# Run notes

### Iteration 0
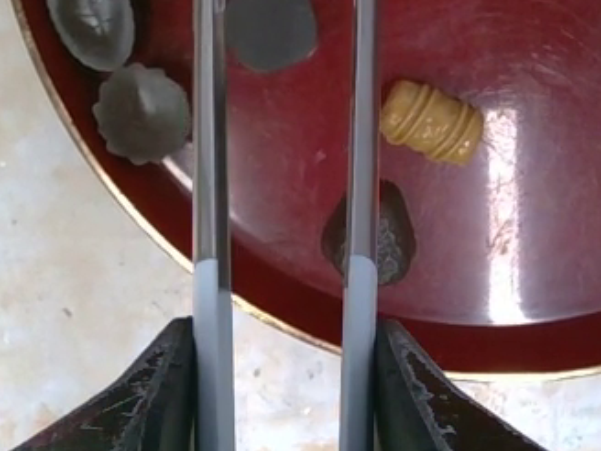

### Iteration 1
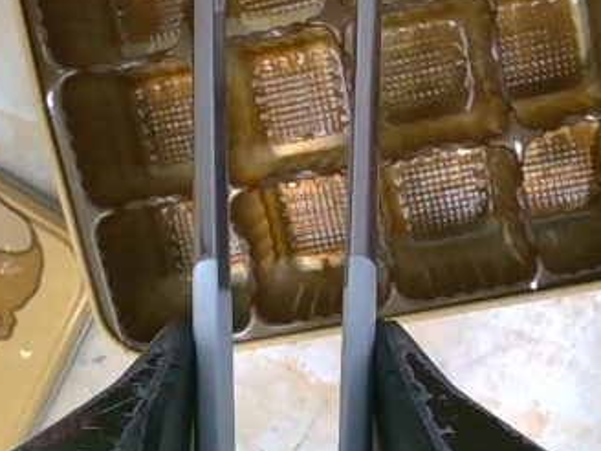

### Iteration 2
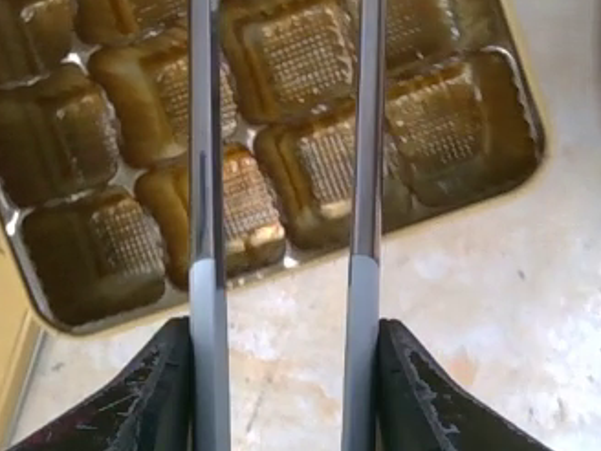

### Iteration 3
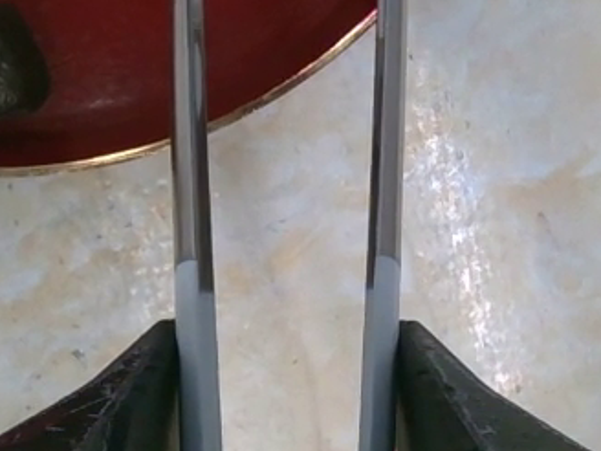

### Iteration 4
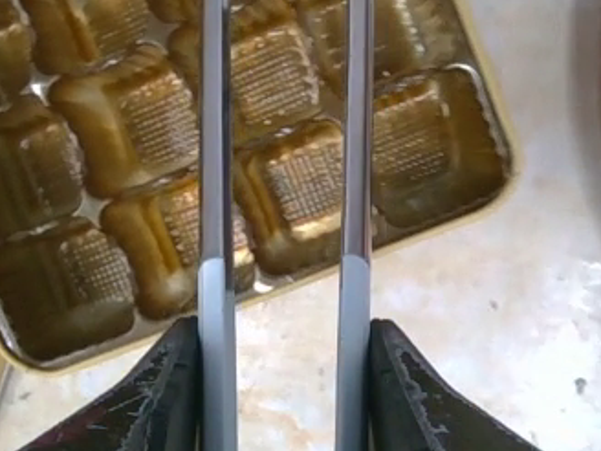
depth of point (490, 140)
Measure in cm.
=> 25.8
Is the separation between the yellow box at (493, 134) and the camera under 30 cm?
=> yes
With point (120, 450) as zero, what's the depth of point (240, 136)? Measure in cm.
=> 20.2
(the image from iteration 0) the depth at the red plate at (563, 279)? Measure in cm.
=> 26.6
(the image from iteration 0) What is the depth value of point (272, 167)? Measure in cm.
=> 26.2
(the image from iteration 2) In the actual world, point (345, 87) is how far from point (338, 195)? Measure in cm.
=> 4.0
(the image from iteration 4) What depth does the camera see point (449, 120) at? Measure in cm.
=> 28.2
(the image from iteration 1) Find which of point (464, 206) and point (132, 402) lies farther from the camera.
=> point (464, 206)
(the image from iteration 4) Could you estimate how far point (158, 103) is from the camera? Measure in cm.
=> 28.6
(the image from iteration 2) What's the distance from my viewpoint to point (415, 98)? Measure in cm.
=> 29.0
